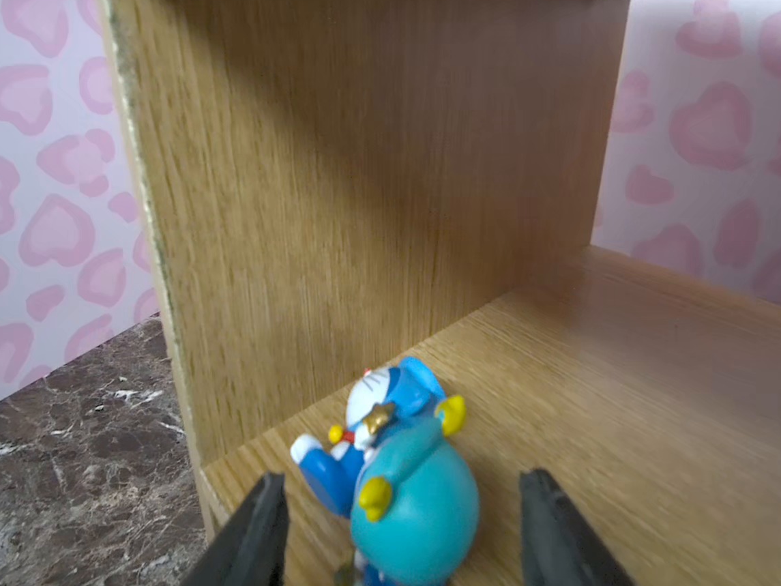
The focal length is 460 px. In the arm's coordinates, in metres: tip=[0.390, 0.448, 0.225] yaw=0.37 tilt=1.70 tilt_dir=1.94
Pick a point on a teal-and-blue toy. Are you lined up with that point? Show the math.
Teal-and-blue toy: at (415, 520)
Going straight down, the gripper lands at: (405, 526)
Error right in the image ≈ 0.001 m
Error up in the image ≈ 0.001 m
Image right, in the arm's axes = (cos(yaw), sin(yaw)) = (cos(0.37), sin(0.37)) = (0.932, 0.362)
Image up, in the arm's axes = (-sin(yaw), cos(yaw)) = (-0.362, 0.932)
Move = error right * image right + error up * image up = 0.001 * (0.932, 0.362) + 0.001 * (-0.362, 0.932) = (0.001, 0.001) m
Target = tip + move = (0.390, 0.448) + (0.001, 0.001) = (0.391, 0.449) m
Length of the move = sqrt(0.001^2 + 0.001^2) = 0.001 m
Lined up (within 0.02 m)? 0.001 < 0.02, so yes
